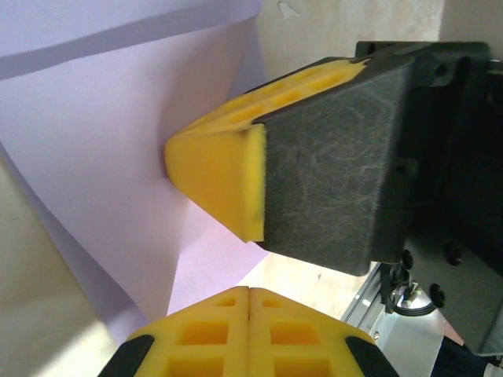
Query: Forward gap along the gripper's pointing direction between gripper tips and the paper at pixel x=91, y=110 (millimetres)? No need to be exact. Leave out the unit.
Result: 14
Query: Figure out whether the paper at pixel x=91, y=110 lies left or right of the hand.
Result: left
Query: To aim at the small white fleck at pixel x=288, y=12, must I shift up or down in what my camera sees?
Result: up
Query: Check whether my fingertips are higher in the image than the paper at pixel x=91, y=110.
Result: no
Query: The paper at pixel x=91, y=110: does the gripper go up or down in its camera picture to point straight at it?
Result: up
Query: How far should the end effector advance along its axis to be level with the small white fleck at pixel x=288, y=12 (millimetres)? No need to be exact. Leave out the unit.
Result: 89
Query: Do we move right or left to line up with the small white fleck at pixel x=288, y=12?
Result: right
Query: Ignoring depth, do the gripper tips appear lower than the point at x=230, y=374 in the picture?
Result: no
